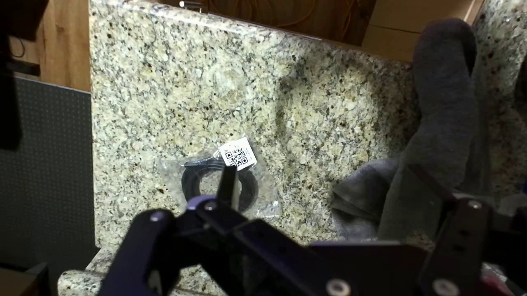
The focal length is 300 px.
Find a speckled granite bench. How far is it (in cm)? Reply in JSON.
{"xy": [156, 103], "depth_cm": 50.3}
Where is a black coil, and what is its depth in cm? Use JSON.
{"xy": [190, 183], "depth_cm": 54.2}
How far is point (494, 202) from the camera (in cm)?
48.8
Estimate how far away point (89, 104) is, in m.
1.433
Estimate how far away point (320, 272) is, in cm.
7.3
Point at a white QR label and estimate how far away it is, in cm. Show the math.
Location: (243, 152)
Edges: (224, 161), (251, 148)
Span in pixels = √((251 − 224)² + (161 − 148)²) = 30 px
Actual span ≈ 5.0 cm
Distance = focal length × actual span ÷ span in pixels = 300 × 5.0 ÷ 30 = 50.0 cm
